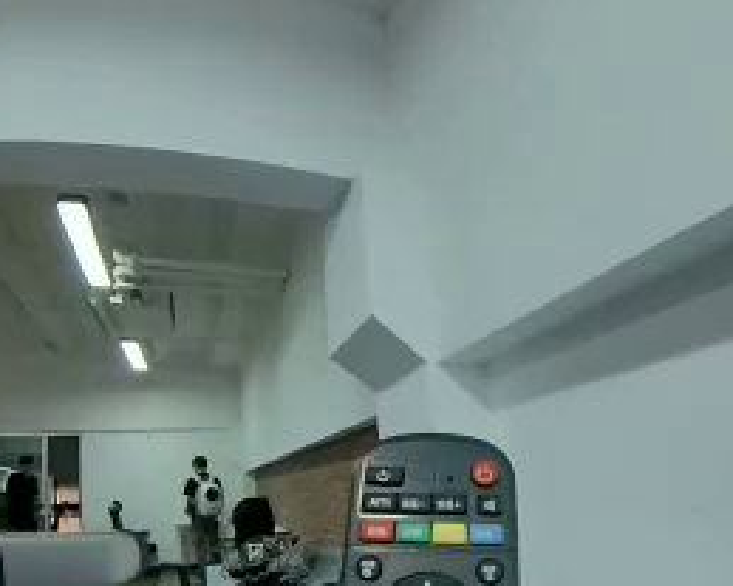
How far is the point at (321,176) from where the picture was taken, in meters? 1.48
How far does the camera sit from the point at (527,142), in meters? 0.93
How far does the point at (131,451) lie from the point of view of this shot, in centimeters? 555
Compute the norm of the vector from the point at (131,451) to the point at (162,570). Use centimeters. 174
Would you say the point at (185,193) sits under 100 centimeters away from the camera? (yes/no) no
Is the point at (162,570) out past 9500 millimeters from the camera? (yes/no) no
